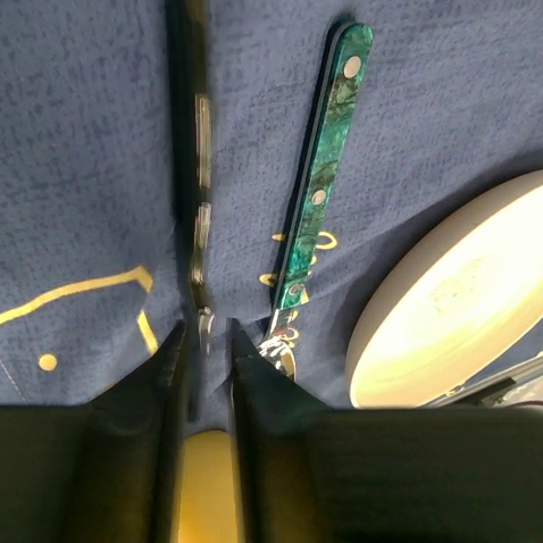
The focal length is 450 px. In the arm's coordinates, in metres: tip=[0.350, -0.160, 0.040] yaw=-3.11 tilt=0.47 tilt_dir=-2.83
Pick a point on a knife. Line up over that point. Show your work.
Knife: pixel (203, 134)
Spot straight below the gripper: (176, 278)
Offset right in the picture ≈ 0.011 m
Offset up in the picture ≈ 0.057 m
Picture right, in the arm's axes = (cos(yaw), sin(yaw)) = (cos(-3.11), sin(-3.11)) = (-1.000, -0.032)
Picture up, in the arm's axes = (-sin(yaw), cos(yaw)) = (0.032, -1.000)
Move = offset right × picture right + offset up × picture up = 0.011 × (-1.000, -0.032) + 0.057 × (0.032, -1.000) = (-0.009, -0.057) m
Target = tip + move = (0.350, -0.160) + (-0.009, -0.057) = (0.341, -0.217) m
Length of the move = √((-0.009)² + (-0.057)²) = 0.058 m
Lined up already (within 0.02 m)? 0.058 ≥ 0.02, so no
